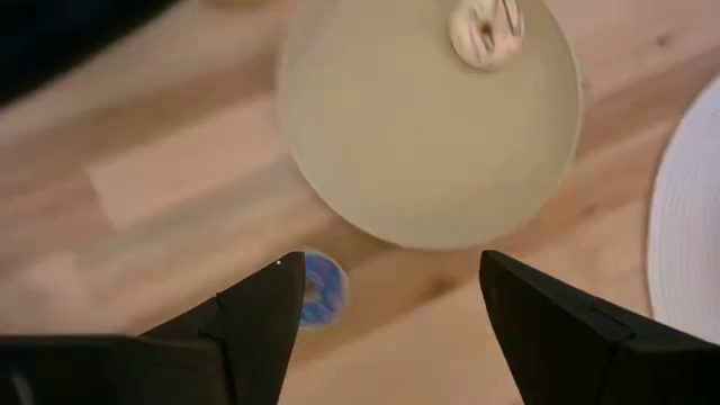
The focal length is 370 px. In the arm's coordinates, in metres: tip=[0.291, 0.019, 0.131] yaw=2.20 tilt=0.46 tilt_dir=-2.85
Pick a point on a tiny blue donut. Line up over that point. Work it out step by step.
Tiny blue donut: at (326, 277)
Where the gripper would land: (345, 250)
Error right in the picture ≈ -0.013 m
Error up in the picture ≈ -0.016 m
Picture right, in the arm's axes = (cos(yaw), sin(yaw)) = (cos(2.20), sin(2.20)) = (-0.589, 0.808)
Picture up, in the arm's axes = (-sin(yaw), cos(yaw)) = (-0.808, -0.589)
Move = error right × picture right + error up × picture up = -0.013 × (-0.589, 0.808) + (-0.016) × (-0.808, -0.589) = (0.021, -0.001) m
Goal = tip + move = (0.291, 0.019) + (0.021, -0.001) = (0.312, 0.018) m
Length of the move = √(0.021² + (-0.001)²) = 0.021 m
Lined up before the move (within 0.02 m)? 0.021 ≥ 0.02, so no
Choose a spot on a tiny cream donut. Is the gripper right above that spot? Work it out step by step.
Tiny cream donut: at (486, 20)
Where the gripper would land: (345, 250)
Error right in the picture ≈ 0.089 m
Error up in the picture ≈ 0.151 m
Picture right, in the arm's axes = (cos(yaw), sin(yaw)) = (cos(2.20), sin(2.20)) = (-0.589, 0.808)
Picture up, in the arm's axes = (-sin(yaw), cos(yaw)) = (-0.808, -0.589)
Move = error right × picture right + error up × picture up = 0.089 × (-0.589, 0.808) + 0.151 × (-0.808, -0.589) = (-0.174, -0.017) m
Goal = tip + move = (0.291, 0.019) + (-0.174, -0.017) = (0.117, 0.002) m
Length of the move = √((-0.174)² + (-0.017)²) = 0.175 m
Lined up (within 0.02 m)? 0.175 ≥ 0.02, so no
